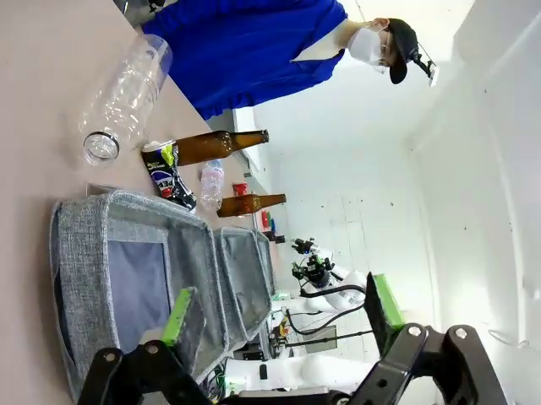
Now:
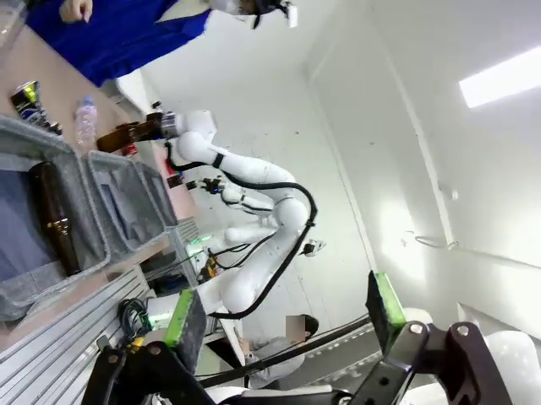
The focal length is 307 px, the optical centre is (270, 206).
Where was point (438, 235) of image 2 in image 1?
[511, 332]
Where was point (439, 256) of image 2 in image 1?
[508, 353]
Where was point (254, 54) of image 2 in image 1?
[361, 118]
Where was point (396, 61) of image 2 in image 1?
[502, 148]
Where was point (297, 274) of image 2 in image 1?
[363, 345]
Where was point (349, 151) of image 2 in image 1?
[440, 231]
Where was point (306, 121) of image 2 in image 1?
[402, 194]
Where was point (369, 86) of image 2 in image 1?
[472, 169]
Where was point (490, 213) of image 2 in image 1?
out of view
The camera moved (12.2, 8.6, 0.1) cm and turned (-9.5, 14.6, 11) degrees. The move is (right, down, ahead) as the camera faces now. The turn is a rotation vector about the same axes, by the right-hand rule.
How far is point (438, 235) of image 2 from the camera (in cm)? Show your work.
In image 1: (511, 332)
Lens distortion: too large to triangulate
Depth by eye: about 230.8 cm
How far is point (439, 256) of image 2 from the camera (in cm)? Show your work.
In image 1: (508, 353)
Lens distortion: too large to triangulate
Depth by eye: about 235.9 cm
